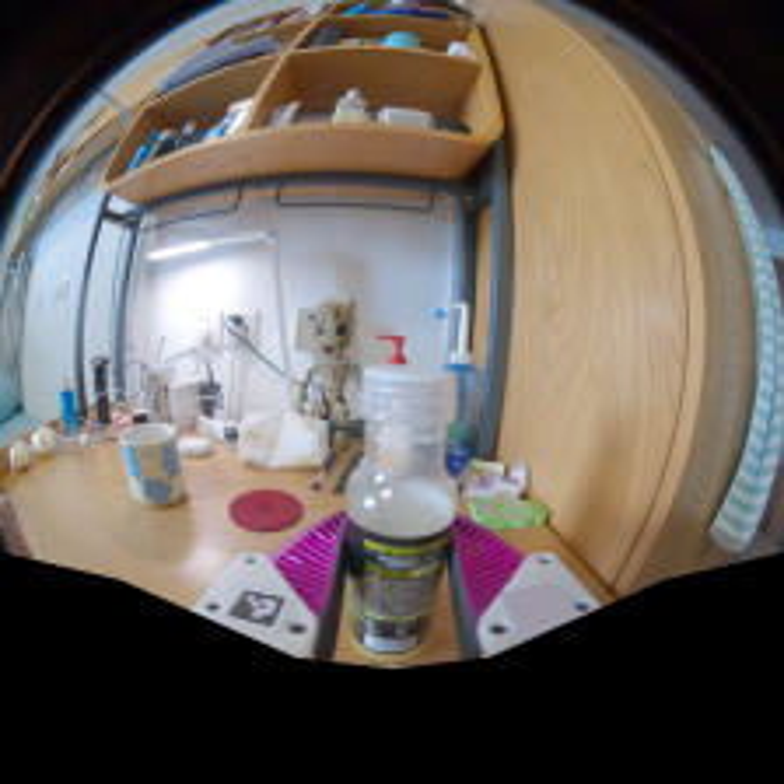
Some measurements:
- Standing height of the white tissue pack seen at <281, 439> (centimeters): 7.0
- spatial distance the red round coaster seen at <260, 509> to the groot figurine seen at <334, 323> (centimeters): 29.6
